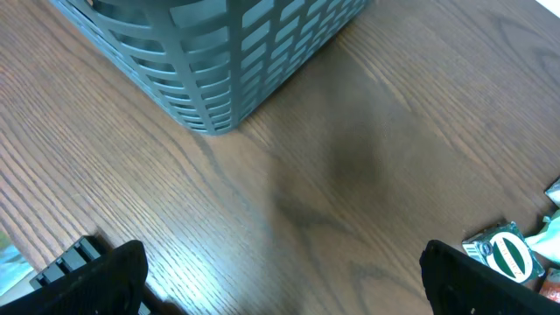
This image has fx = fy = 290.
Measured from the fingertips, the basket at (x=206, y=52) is 13cm away.
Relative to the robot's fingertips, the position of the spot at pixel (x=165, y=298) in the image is lower.
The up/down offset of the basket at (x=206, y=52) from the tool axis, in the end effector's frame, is 5cm up.
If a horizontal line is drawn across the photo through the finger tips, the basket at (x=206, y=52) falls above it.
